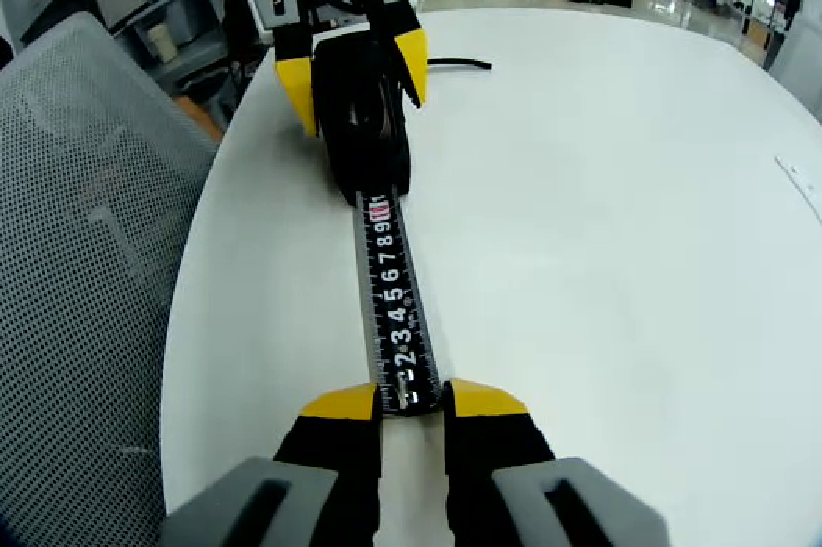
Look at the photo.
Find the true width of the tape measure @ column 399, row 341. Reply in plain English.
That'd be about 24 millimeters.
